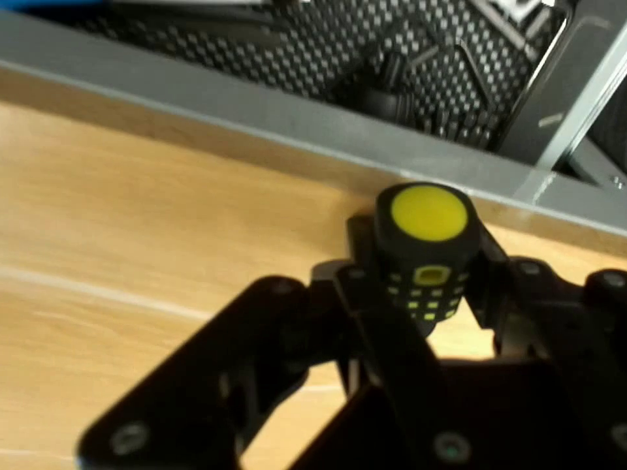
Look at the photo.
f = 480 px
Input: Can you estimate how far the yellow end cap located at column 430, row 213 is from pixel column 116, row 116?
a: 98 millimetres b: 53 millimetres
Output: a
Input: Can you estimate how far pixel column 94, row 384 is from pixel column 191, row 213?
a: 51 millimetres b: 26 millimetres c: 100 millimetres
Output: c
Input: Can you estimate how far pixel column 584, row 237 is from pixel column 177, row 449?
a: 259 millimetres b: 163 millimetres
Output: b
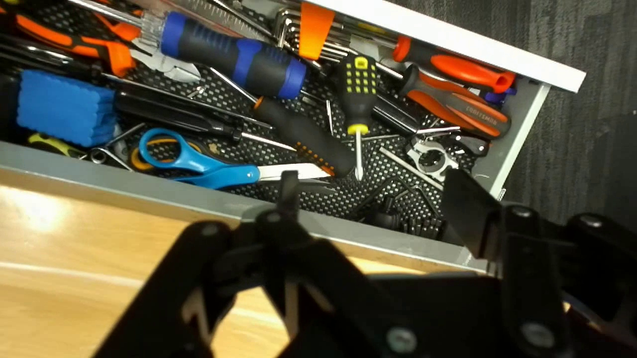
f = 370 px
Input: Can you estimate how far pixel column 447, row 313 is from pixel column 454, row 290 (millimetres)?
Output: 8 millimetres
Input: Can you estimate how far pixel column 367, row 302 is from pixel column 404, row 289?
a: 59 millimetres b: 16 millimetres c: 113 millimetres d: 31 millimetres
Output: b
Input: Can you estimate how far pixel column 458, row 299 is from pixel column 129, row 324?
a: 72 millimetres b: 116 millimetres
Output: a
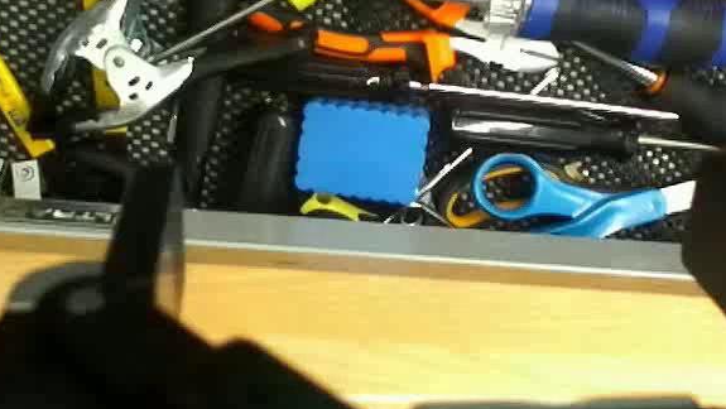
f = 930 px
Input: Can you estimate how far pixel column 236, row 27 is from pixel column 644, row 34?
a: 349 millimetres b: 204 millimetres
Output: b
Input: Can you estimate how far pixel column 578, row 123 is from pixel column 390, row 179?
a: 170 millimetres b: 106 millimetres c: 66 millimetres d: 273 millimetres
Output: b
Input: Can you estimate how far pixel column 676, row 171 is from pixel column 368, row 100?
a: 178 millimetres b: 71 millimetres c: 45 millimetres d: 113 millimetres
Output: a
